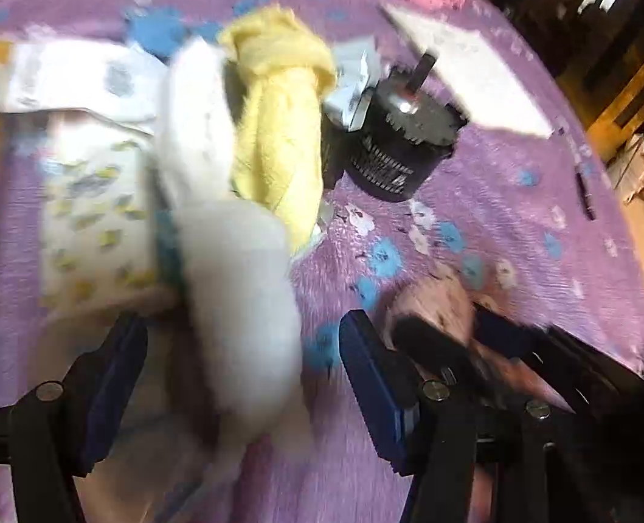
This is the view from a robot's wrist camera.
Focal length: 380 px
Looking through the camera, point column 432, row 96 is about 19 centimeters away.
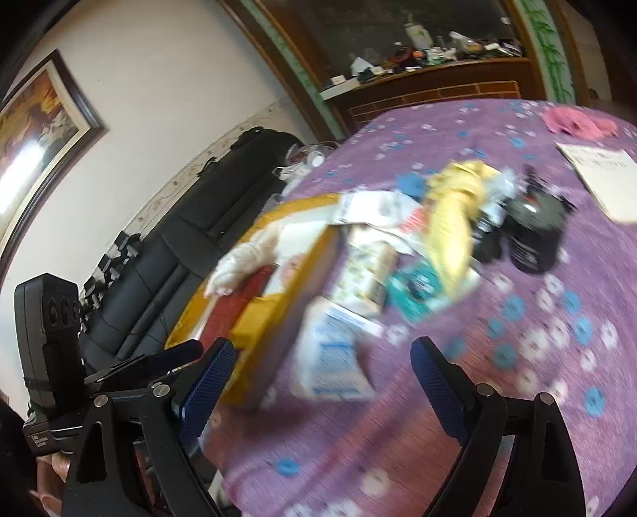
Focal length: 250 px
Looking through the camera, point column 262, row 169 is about 130 centimeters away.
